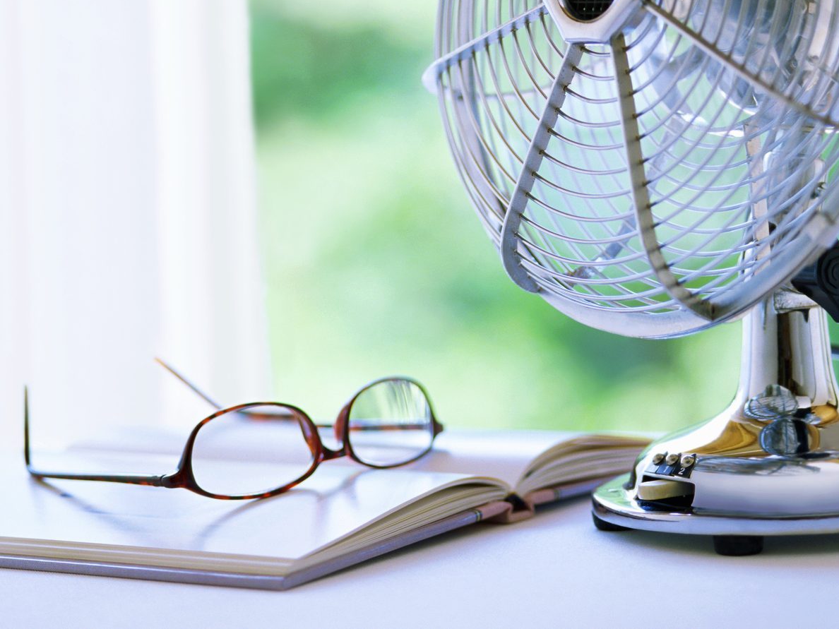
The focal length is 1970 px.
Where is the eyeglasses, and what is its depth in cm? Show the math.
Pixel: (296, 451)
Edge pixels: (31, 473), (438, 423)
Size in pixels = sqrt((438 - 31)^2 + (473 - 423)^2) = 410 px
Real size ≈ 17.1 cm
Depth = focal length * real size / size in pixels = 1970 * 17.1 / 410 = 82.2 cm
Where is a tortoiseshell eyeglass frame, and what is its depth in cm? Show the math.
Pixel: (287, 411)
Edge pixels: (25, 463), (438, 423)
Size in pixels = sqrt((438 - 25)^2 + (463 - 423)^2) = 415 px
Real size ≈ 16.3 cm
Depth = focal length * real size / size in pixels = 1970 * 16.3 / 415 = 77.4 cm
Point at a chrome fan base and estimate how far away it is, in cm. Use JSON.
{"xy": [791, 455], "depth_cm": 67.4}
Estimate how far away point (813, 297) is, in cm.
69.3
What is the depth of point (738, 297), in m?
0.638
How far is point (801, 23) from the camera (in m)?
0.650
